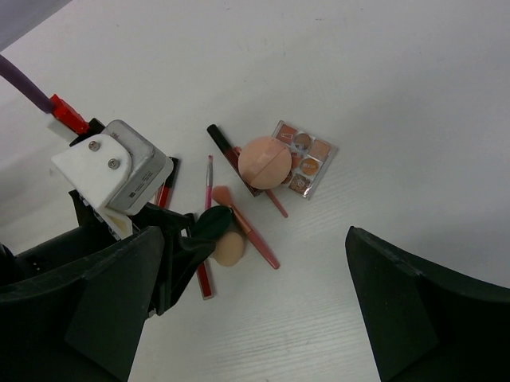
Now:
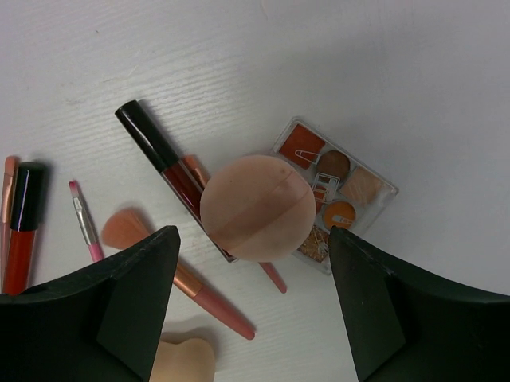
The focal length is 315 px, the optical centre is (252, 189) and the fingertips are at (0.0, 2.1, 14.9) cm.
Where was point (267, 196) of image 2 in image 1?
[264, 152]
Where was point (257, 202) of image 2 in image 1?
[260, 156]
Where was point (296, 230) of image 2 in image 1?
[280, 167]
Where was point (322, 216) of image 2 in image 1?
[299, 167]
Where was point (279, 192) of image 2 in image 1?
[270, 149]
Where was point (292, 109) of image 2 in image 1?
[279, 117]
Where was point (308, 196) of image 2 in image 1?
[285, 150]
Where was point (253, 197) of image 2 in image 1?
[258, 154]
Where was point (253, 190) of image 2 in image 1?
[259, 150]
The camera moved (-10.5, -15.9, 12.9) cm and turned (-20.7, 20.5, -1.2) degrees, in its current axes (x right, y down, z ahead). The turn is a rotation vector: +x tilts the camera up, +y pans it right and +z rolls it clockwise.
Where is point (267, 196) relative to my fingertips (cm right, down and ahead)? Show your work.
In image 1: (264, 152)
Lens distortion: small
Corrected for the turn = (264, 152) rotated by (20.7, -20.5, 1.2) degrees = (143, 17)
Parallax in y = 17 − 196 = -179 px
Pixels from centre = 17 − 189 = -172 px
Depth = (focal length × move down − pixels from centre × move ahead) / parallax = (315 × (-15.9) − (-172) × 12.9) / (-179) = (-5008.5 − (-2218.8)) / (-179) = -2789.7 / (-179) = 15.6 cm
Right of the camera = (x − centre x) × depth / focal length = (267 − 252) × 15.6 / 315 = 0.7 cm
Down from the camera = (y − centre y) × depth / focal length = (196 − 189) × 15.6 / 315 = 0.3 cm
Offset = (right, down, depth) − fingertips = (0.7, 0.3, 15.6) − (0.0, 2.1, 14.9) = (0.7, -1.8, 0.7) cm
Would the fingertips close on that exact spot? no
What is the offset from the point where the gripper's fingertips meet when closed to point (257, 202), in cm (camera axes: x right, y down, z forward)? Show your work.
In image 1: (260, 156)
Lens distortion: small
Corrected for the turn = (260, 156) rotated by (20.7, -20.5, 1.2) degrees = (138, 22)
Parallax in y = 22 − 202 = -180 px
Pixels from centre = 22 − 189 = -167 px
Depth = (focal length × move down − pixels from centre × move ahead) / parallax = (315 × (-15.9) − (-167) × 12.9) / (-180) = (-5008.5 − (-2154.3)) / (-180) = -2854.2 / (-180) = 15.9 cm
Right of the camera = (x − centre x) × depth / focal length = (257 − 252) × 15.9 / 315 = 0.3 cm
Down from the camera = (y − centre y) × depth / focal length = (202 − 189) × 15.9 / 315 = 0.7 cm
Offset = (right, down, depth) − fingertips = (0.3, 0.7, 15.9) − (0.0, 2.1, 14.9) = (0.3, -1.4, 1.0) cm
Would the fingertips close on that exact spot? no
